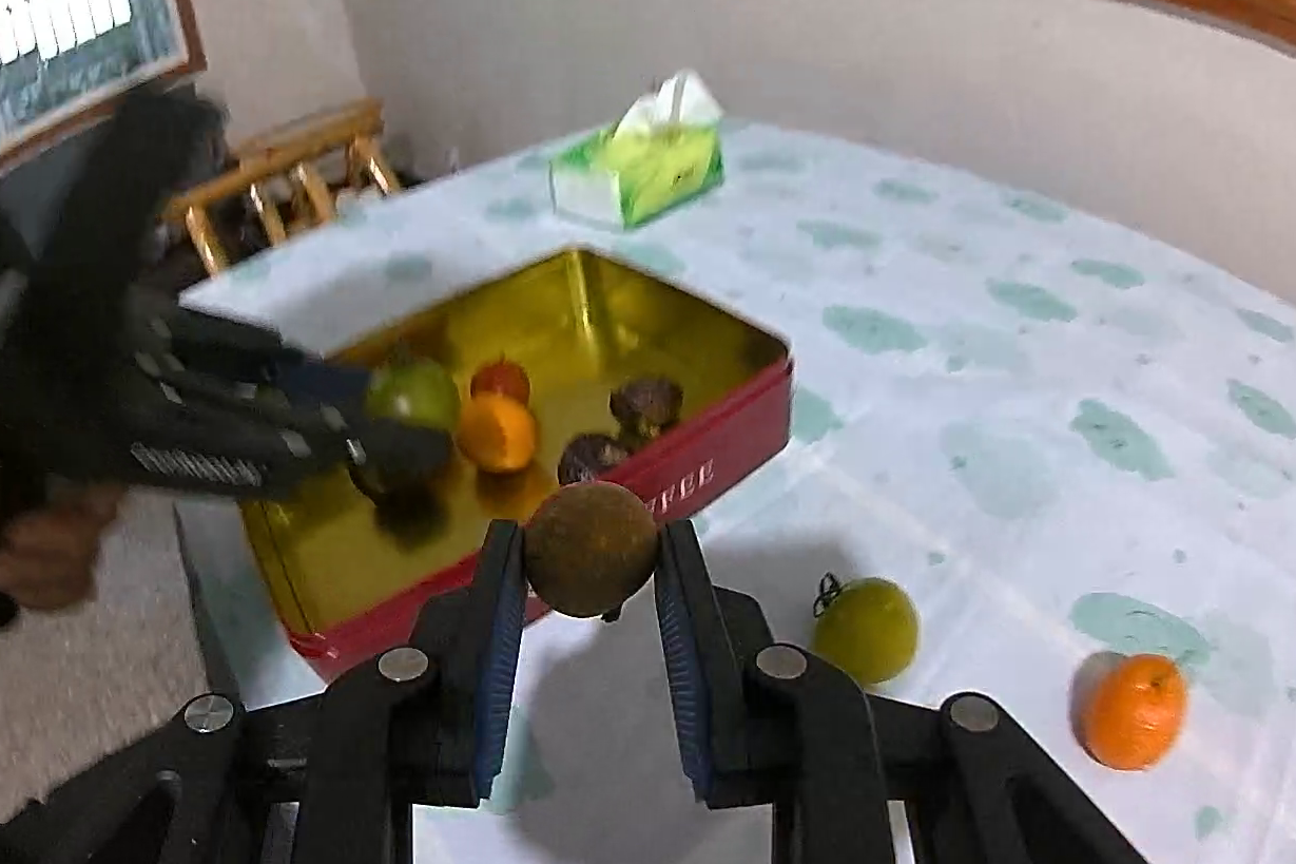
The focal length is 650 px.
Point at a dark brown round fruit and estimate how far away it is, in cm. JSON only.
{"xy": [591, 540], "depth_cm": 12.2}
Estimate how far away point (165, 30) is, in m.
2.046
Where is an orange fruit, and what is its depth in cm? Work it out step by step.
Position in the image: (497, 430)
Edges: (487, 471), (509, 396)
Apparent span = sqrt((509 - 487)**2 + (471 - 396)**2) = 78 px
Real span ~ 3.6 cm
Distance from the camera = focal length * real span / apparent span = 650 * 3.6 / 78 = 30.0 cm
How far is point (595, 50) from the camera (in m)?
1.276
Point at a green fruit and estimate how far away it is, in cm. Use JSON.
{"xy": [866, 631], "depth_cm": 18.0}
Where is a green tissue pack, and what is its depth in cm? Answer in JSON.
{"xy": [655, 159], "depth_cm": 52.1}
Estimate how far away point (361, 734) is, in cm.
6.4
